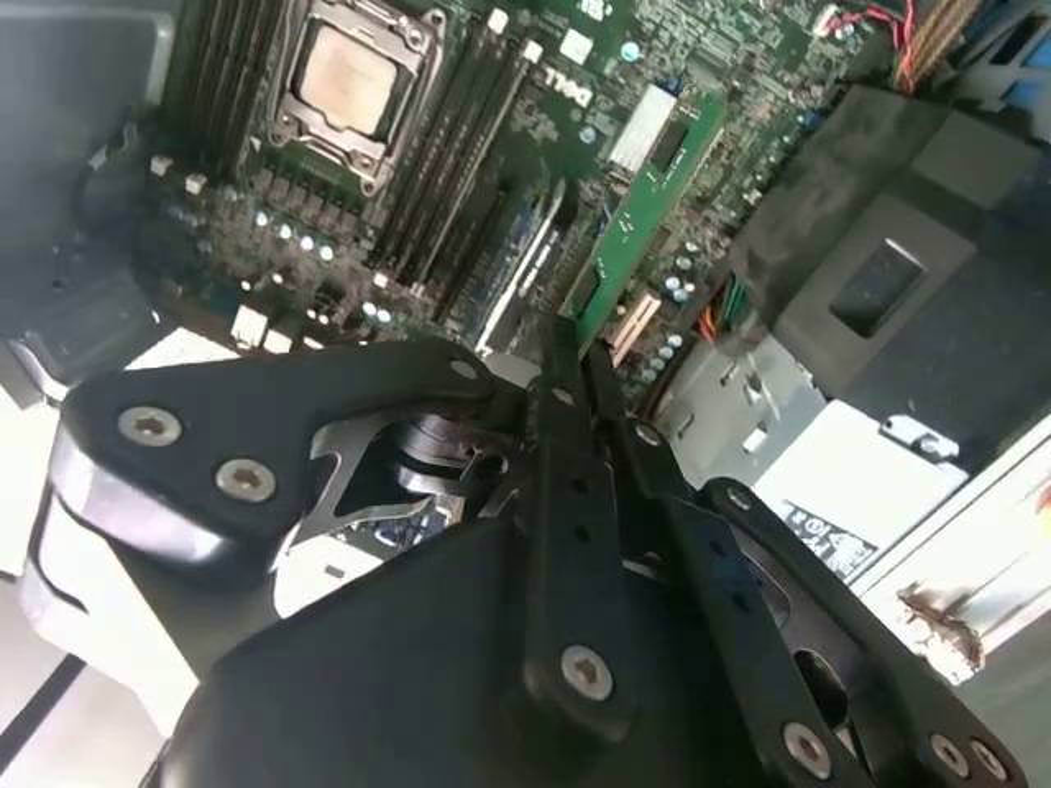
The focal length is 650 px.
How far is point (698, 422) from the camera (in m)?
0.342
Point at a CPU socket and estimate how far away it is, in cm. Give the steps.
Position in the image: (363, 61)
Opposite edges: (286, 67), (423, 108)
Span in the image = √((423 - 286)² + (108 - 67)²) = 143 px
Physical span ≈ 7.3 cm
Distance from the camera = focal length × physical span / span in the image = 650 × 7.3 / 143 = 33.2 cm
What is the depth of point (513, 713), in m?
0.064
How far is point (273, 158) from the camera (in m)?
0.363
